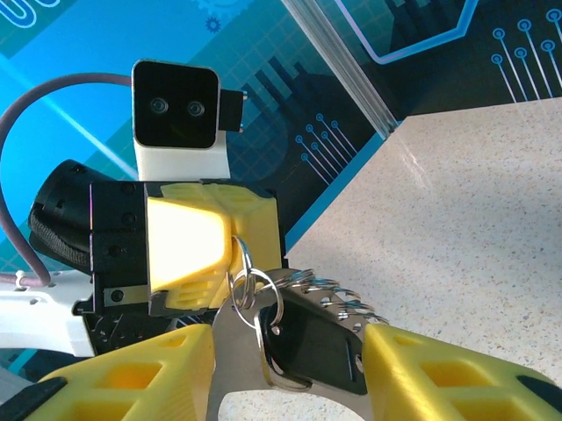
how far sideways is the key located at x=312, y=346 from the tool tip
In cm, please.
right: 0.7
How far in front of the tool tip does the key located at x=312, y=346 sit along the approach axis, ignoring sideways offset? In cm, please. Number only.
0.6
